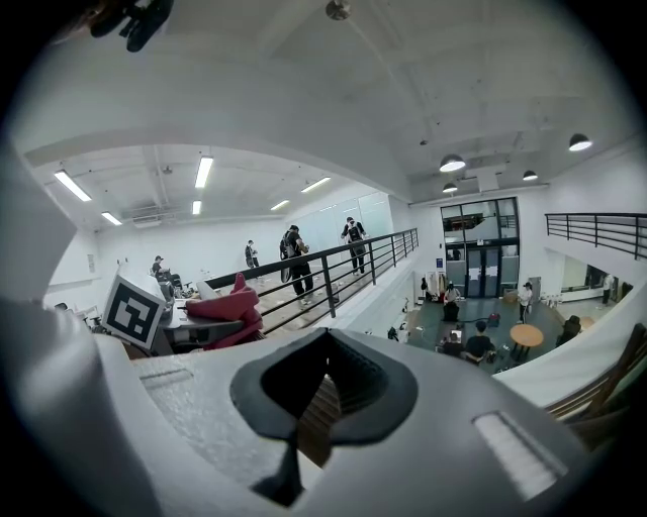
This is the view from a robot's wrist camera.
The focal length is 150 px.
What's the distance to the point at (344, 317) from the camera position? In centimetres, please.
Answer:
185.2 cm
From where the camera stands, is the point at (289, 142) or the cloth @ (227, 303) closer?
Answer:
the cloth @ (227, 303)
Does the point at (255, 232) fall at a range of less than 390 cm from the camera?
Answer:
no
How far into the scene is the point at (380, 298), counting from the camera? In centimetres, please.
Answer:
239.3 cm
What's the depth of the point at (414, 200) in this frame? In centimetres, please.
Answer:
611.7 cm
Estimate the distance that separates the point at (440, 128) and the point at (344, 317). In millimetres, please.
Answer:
4814 mm
